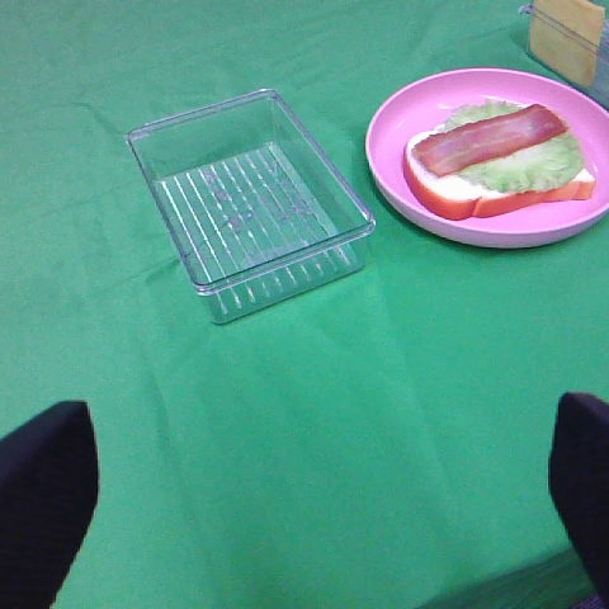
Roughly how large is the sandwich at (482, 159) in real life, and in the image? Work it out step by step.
Actual size ~ 14.4 cm
Opposite edges: (404, 174), (577, 141)
Size in pixels = sqrt((577 - 404)**2 + (174 - 141)**2) = 176 px
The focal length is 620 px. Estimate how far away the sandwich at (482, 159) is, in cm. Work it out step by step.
Depth = focal length * actual size / size in pixels = 620 * 14.4 / 176 = 50.7 cm
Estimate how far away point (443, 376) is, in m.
0.407
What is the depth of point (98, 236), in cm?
50.2
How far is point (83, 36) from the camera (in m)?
0.708
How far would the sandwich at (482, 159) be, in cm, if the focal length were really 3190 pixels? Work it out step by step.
Depth = focal length * actual size / size in pixels = 3190 * 14.4 / 176 = 261.0 cm
